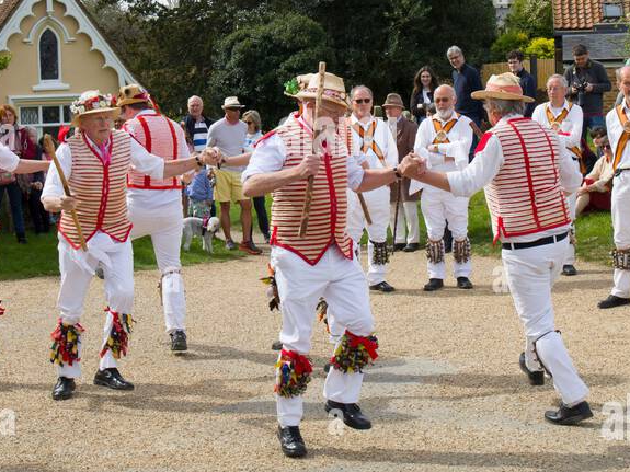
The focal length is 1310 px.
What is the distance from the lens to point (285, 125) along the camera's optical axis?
330 inches

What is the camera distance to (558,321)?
1220 centimetres

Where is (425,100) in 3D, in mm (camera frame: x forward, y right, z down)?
(18497, 1566, -1923)

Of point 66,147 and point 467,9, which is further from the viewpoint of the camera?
point 467,9

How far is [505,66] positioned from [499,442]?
92.3ft

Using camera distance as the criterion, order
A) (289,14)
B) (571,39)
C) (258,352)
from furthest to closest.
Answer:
(571,39)
(289,14)
(258,352)

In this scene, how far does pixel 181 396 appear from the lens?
31.9 feet

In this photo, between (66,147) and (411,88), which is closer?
(66,147)

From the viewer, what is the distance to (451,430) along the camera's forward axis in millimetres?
8340

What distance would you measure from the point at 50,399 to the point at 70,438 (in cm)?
132

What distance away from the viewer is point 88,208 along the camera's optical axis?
9834 mm

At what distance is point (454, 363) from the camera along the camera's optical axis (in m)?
10.6

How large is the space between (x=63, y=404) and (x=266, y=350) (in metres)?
2.42

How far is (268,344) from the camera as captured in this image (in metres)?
11.9

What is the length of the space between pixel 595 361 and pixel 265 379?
2.59m

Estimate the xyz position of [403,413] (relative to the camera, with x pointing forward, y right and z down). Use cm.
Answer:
(892, 60, 120)

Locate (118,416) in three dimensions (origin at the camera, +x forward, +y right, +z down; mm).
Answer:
(9145, -1354, 1247)

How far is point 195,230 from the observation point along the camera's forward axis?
20247 mm

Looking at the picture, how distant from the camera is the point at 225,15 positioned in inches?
1845

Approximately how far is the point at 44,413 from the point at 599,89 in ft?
35.1

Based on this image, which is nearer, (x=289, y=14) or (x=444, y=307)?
(x=444, y=307)

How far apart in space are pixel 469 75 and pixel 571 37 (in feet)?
120

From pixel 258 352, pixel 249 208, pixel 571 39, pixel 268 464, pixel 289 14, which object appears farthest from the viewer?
pixel 571 39
